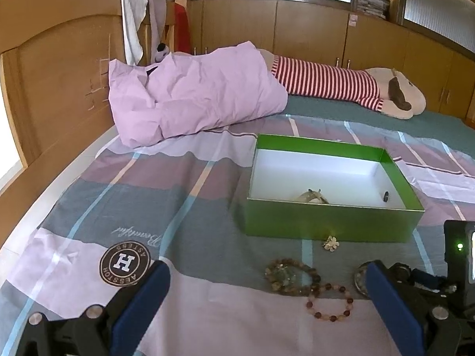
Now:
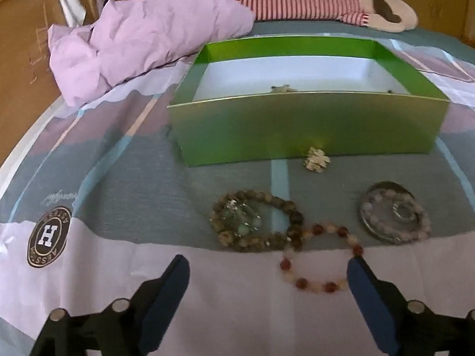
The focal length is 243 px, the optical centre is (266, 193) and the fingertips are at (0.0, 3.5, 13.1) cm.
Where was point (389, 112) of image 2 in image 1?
[380, 219]
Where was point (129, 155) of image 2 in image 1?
[196, 214]
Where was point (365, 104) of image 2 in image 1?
[366, 214]
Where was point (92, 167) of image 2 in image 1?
[169, 221]
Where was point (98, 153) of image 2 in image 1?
[171, 208]
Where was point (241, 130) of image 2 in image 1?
[287, 219]
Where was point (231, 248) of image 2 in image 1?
[278, 292]
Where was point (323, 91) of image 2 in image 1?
[343, 206]
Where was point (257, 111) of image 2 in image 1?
[298, 210]
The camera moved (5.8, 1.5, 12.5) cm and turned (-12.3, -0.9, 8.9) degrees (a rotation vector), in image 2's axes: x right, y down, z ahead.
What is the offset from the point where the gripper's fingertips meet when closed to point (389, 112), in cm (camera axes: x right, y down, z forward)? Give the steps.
In image 1: (380, 219)
Lens distortion: too large to triangulate
Depth ~ 19.1 cm
Right of the camera ~ 11.2 cm
Down from the camera ~ -7.3 cm
From the fingertips = (right, down, depth) - fingertips = (11.2, -7.3, 19.1) - (0.0, 3.5, 13.1) = (11.2, -10.8, 6.0) cm
Between the fingers? no
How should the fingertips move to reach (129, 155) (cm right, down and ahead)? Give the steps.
In image 1: (196, 214)
Lens distortion: too large to triangulate
Depth ~ 25.3 cm
Right of the camera ~ -16.3 cm
Down from the camera ~ -4.6 cm
From the fingertips = (right, down, depth) - fingertips = (-16.3, -4.6, 25.3) - (0.0, 3.5, 13.1) = (-16.3, -8.1, 12.2) cm
Between the fingers? no
